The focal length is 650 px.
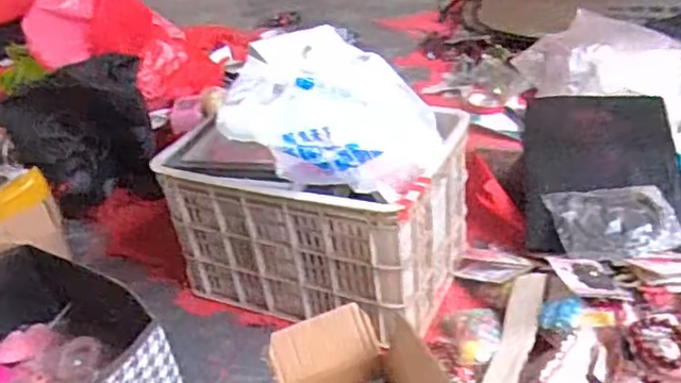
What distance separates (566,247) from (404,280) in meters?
0.328

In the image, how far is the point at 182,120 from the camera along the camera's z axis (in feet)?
5.130

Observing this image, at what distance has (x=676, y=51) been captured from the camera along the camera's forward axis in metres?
1.475

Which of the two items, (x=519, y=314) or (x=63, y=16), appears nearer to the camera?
(x=519, y=314)

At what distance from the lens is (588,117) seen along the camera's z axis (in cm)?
140.3

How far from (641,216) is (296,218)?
24.52 inches

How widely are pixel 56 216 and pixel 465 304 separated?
0.846m

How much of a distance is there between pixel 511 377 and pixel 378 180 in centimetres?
36.8

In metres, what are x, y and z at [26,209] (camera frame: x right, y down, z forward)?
(-0.611, 0.034, 1.271)

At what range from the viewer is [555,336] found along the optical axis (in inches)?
39.54

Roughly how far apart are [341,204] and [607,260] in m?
0.479

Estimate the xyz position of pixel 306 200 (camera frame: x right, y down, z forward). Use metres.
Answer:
(-0.054, 0.015, 1.049)

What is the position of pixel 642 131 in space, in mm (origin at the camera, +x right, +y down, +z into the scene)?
(621, -124, 1346)

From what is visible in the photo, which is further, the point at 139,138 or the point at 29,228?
the point at 139,138

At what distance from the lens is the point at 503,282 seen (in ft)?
3.965

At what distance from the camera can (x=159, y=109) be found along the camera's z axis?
1.609 metres

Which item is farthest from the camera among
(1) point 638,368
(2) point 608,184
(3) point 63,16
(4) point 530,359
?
(3) point 63,16

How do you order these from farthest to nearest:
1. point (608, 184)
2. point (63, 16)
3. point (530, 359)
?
point (63, 16), point (608, 184), point (530, 359)

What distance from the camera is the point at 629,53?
145.5cm

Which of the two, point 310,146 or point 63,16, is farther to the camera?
point 63,16

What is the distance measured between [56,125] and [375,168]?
0.713 meters

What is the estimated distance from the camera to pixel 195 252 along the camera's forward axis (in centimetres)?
126.8

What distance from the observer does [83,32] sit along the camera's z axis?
61.33 inches
